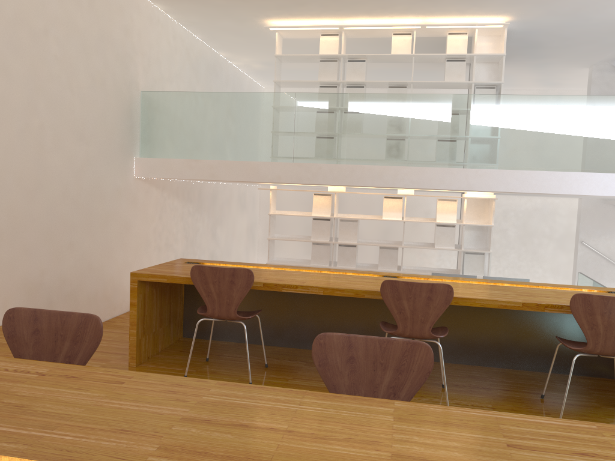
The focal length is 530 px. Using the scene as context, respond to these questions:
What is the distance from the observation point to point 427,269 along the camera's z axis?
7071mm

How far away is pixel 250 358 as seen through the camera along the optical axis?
3636mm

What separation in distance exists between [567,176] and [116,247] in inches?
187

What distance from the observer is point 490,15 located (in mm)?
6243

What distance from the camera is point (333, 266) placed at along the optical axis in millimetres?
6988

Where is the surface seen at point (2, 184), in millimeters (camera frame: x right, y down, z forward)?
(-2363, -356, 4128)

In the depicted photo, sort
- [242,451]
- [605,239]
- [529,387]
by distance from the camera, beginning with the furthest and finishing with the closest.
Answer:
[605,239], [529,387], [242,451]

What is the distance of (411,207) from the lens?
35.5 feet

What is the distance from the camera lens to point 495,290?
3.22m

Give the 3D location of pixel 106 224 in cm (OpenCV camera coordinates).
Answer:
(-211, -6, 559)

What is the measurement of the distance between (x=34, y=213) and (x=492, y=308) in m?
3.74

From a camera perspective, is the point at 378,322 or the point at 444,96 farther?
the point at 444,96

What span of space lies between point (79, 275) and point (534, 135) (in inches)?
187

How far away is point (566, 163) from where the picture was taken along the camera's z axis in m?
5.36

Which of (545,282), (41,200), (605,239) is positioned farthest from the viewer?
(545,282)

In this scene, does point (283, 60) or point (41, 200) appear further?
point (283, 60)

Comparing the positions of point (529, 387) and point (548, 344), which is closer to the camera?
point (529, 387)

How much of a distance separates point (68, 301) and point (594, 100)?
17.9ft

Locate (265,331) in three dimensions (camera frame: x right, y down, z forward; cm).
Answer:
(-31, 75, 395)

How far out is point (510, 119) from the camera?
5432 mm

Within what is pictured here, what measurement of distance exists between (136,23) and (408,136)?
329 cm

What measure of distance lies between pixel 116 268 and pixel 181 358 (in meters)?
2.61

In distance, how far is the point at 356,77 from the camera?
682cm
